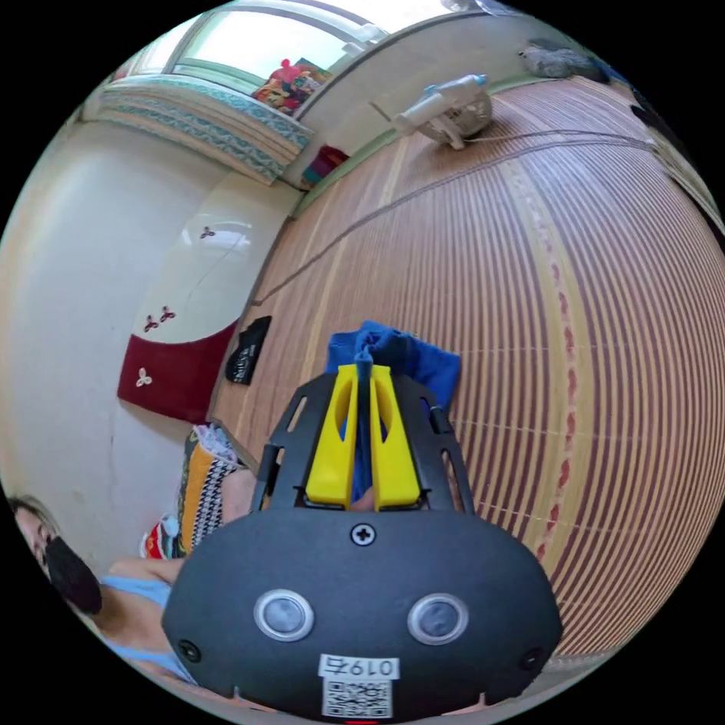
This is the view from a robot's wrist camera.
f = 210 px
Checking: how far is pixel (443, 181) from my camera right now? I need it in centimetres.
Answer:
Around 38.8 centimetres
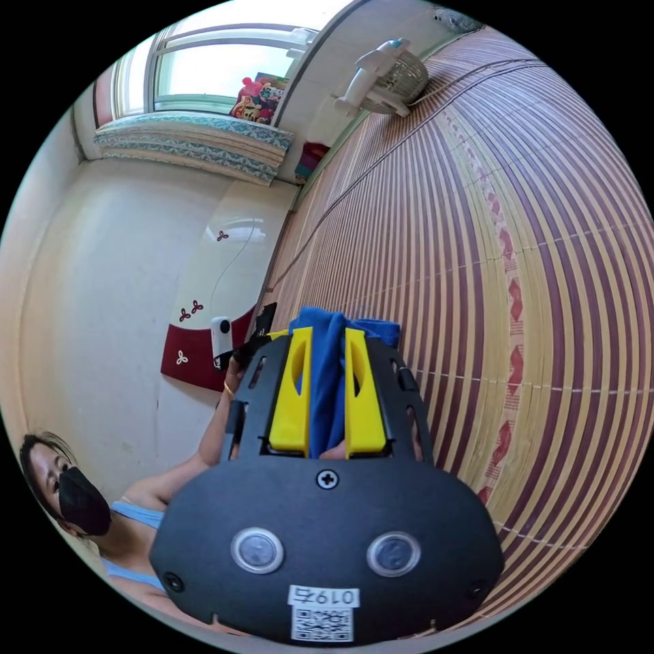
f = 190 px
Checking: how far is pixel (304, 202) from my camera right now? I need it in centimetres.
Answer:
Around 121.2 centimetres
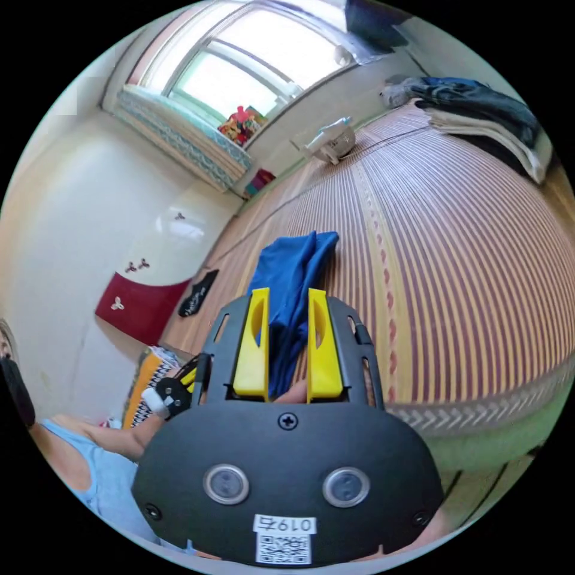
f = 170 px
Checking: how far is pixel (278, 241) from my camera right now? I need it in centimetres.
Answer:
Around 48.2 centimetres
